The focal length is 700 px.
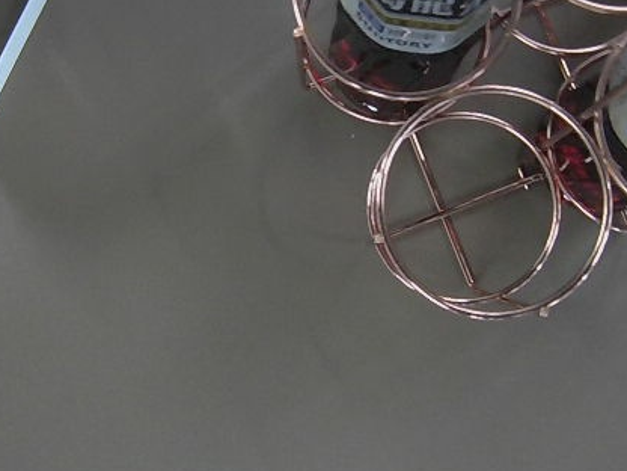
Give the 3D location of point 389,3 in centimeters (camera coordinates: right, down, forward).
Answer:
(2.4, -7.4, 22.2)

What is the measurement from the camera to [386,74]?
0.290m

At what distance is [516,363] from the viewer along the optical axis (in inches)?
14.46

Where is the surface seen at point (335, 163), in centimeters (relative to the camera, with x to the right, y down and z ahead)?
(1.2, -3.8, 37.0)

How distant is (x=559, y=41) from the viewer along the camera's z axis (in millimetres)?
365

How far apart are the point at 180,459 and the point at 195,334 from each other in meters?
0.066

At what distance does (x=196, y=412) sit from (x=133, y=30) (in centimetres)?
20.5

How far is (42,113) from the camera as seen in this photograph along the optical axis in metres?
0.374

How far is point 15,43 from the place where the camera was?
0.367m

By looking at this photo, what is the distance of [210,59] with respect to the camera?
37.1cm

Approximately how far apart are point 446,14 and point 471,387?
21.2cm

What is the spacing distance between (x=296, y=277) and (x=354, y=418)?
0.262 ft

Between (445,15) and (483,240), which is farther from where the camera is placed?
(483,240)

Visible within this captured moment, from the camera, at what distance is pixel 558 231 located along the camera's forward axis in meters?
0.366

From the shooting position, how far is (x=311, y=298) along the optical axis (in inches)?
14.59

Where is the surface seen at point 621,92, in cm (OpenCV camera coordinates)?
(10.7, -4.9, 24.1)

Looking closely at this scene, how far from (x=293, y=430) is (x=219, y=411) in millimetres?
40

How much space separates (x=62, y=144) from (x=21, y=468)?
17.2 cm

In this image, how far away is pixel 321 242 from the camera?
370mm

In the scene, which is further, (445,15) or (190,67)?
(190,67)
